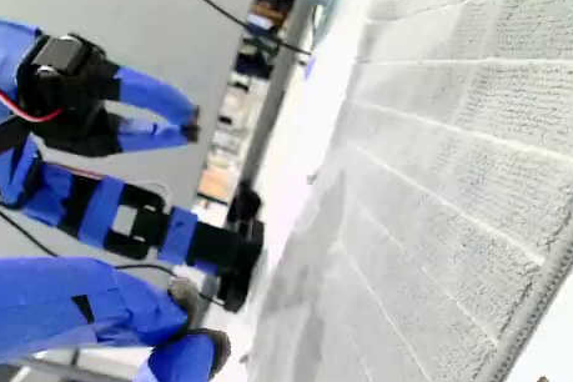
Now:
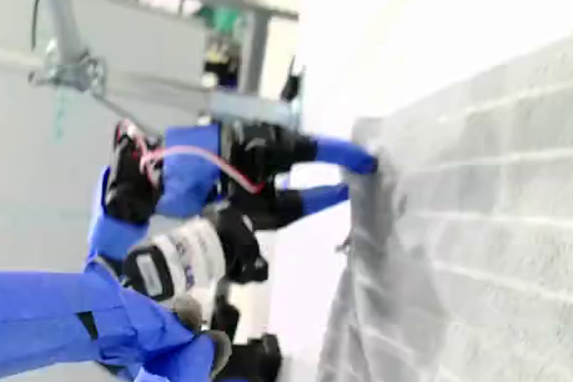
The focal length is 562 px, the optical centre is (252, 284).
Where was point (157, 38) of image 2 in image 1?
out of view
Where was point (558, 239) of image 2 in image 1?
[510, 166]
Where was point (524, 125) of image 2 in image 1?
[525, 31]
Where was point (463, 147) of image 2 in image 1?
[468, 51]
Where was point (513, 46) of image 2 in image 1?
out of view
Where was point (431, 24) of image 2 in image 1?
out of view
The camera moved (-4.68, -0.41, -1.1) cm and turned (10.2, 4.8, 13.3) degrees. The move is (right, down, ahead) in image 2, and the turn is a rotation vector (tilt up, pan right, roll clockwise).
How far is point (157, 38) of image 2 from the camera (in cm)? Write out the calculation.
Same point in image 1: out of view, so can't triangulate
Estimated depth ~ 82.2 cm
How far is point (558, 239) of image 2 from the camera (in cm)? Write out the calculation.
Same point in image 1: (510, 166)
Lens distortion: small
Corrected for the turn = (510, 166) rotated by (-10.2, -4.8, -13.3) degrees = (428, 222)
Parallax in x = 428 - 558 = -130 px
Pixels from centre = 428 - 252 = 176 px
Depth = (focal length * move right - pixels from centre * move ahead) / parallax = (562 * (-4.68) - 176 * (-1.1)) / (-130) = (-2630.16 - (-193.6)) / (-130) = -2436.56 / (-130) = 18.7 cm
